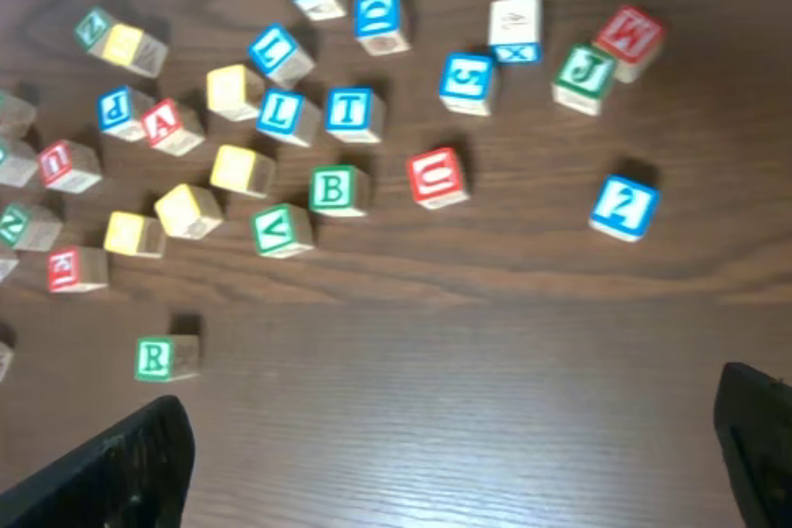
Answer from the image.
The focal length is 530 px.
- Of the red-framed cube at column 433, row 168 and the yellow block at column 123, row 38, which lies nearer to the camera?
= red-framed cube
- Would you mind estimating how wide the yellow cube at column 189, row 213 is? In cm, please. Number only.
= 4.1
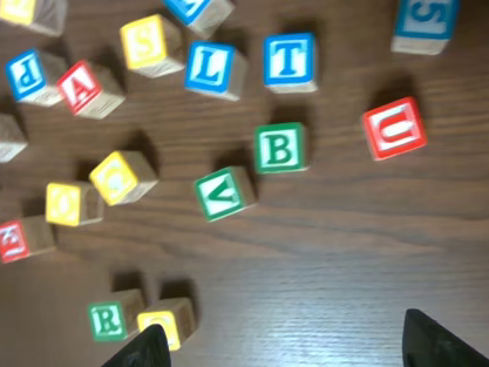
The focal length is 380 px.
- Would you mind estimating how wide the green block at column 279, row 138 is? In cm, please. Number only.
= 3.3
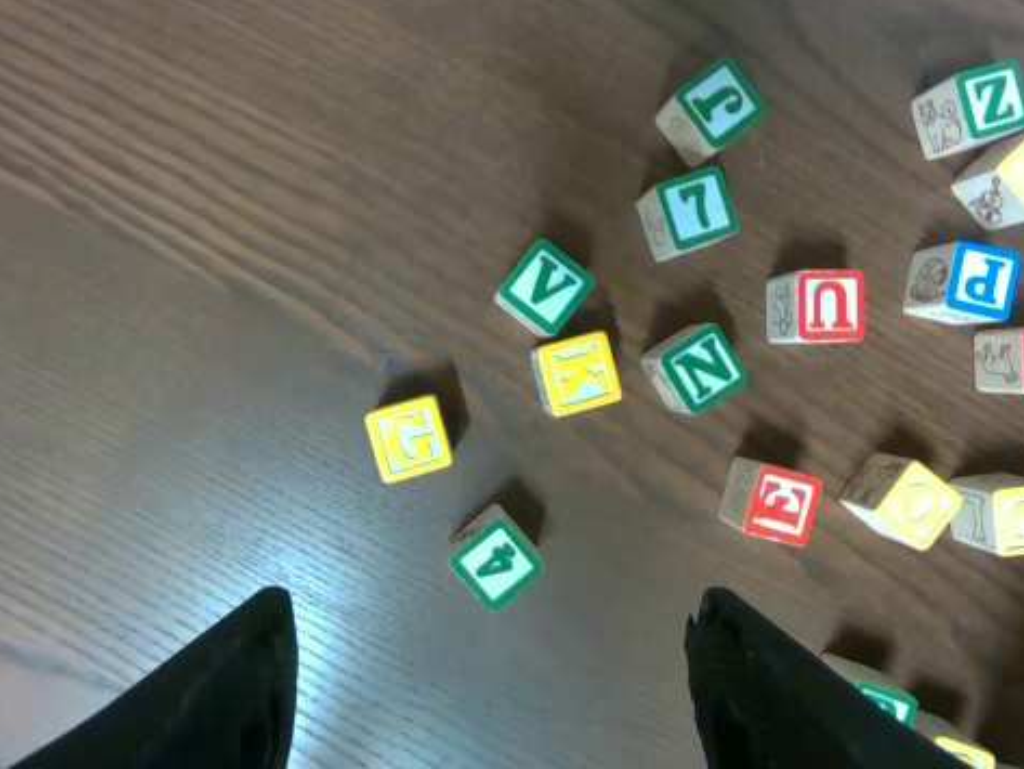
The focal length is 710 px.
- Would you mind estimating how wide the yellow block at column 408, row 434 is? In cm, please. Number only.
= 3.1
